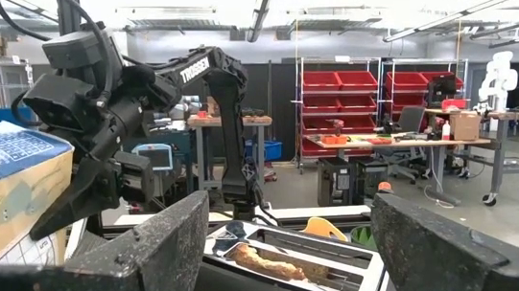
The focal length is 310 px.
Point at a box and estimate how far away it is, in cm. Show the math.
Pixel: (463, 122)
Edge pixels: (451, 127), (479, 127)
Size in the image = 479 - 451 = 28 px
Real size ≈ 24.4 cm
Depth = focal length × real size / size in the image = 310 × 24.4 / 28 = 270.1 cm
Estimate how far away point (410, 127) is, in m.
3.234
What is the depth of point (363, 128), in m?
3.411
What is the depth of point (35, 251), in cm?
24.0
